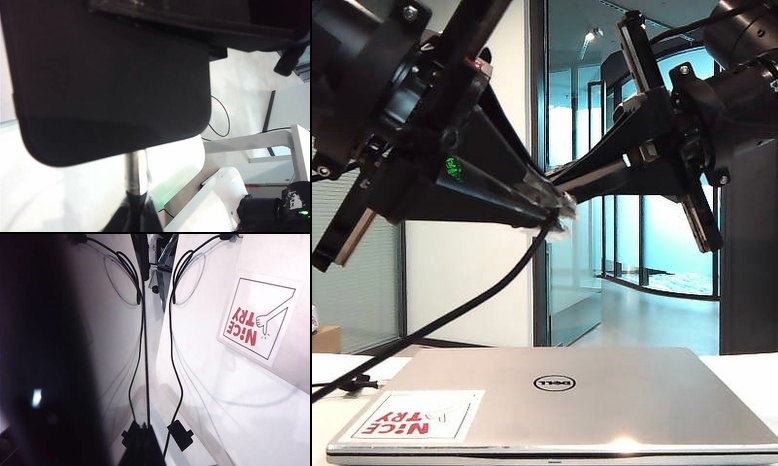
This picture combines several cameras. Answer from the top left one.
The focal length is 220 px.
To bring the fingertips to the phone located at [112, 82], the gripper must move 0.8 cm to the left, 5.1 cm up and 1.3 cm forward.
